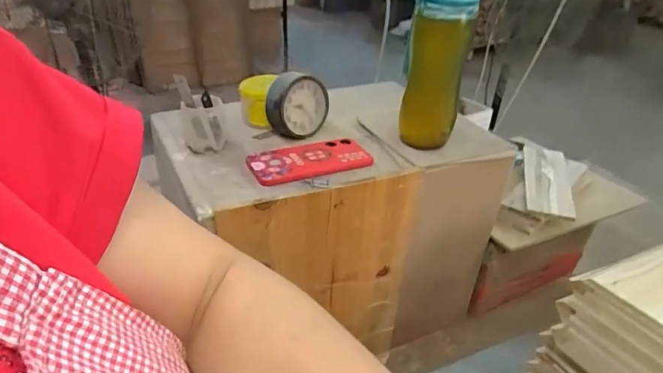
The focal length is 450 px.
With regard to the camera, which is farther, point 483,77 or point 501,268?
point 483,77

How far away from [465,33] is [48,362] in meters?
0.572

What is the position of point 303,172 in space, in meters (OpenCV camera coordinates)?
(-0.038, -0.017, 0.599)

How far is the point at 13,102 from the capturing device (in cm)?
18.5

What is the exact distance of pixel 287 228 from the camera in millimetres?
549

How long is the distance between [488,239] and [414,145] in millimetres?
223

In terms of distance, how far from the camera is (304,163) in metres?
0.613

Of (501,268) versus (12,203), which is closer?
(12,203)

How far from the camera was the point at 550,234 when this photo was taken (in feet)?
2.653

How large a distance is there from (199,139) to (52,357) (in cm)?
53.2

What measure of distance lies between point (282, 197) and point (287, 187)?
3.6cm

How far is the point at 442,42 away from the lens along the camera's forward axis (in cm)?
60.6

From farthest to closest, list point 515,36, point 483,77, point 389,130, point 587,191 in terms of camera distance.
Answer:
point 483,77
point 515,36
point 587,191
point 389,130

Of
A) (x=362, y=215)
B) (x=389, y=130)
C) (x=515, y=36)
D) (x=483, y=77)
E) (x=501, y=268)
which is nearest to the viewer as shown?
(x=362, y=215)

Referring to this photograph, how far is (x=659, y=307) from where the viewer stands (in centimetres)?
51.7

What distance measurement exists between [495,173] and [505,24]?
57.36 inches

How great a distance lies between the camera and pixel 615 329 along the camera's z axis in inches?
21.34

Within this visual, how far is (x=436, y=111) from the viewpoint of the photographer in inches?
25.75

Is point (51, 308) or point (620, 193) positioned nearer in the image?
point (51, 308)

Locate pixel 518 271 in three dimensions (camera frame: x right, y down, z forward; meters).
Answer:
(0.339, 0.156, 0.850)

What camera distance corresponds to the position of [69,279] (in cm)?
17.2

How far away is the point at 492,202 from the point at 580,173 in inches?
12.31

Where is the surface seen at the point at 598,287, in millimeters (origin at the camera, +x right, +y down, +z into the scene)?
(310, 120, 550)
